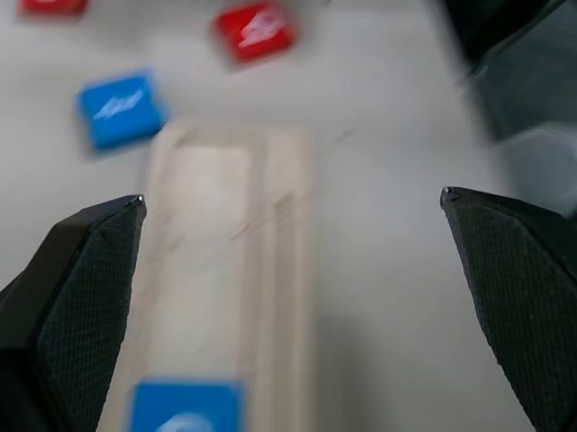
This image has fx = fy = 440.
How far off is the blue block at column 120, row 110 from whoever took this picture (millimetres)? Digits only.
171
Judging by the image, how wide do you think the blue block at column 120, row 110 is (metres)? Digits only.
0.028
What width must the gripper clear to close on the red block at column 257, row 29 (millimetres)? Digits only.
35
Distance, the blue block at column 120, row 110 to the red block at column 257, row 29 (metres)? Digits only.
0.076
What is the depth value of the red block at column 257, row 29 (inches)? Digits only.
8.0
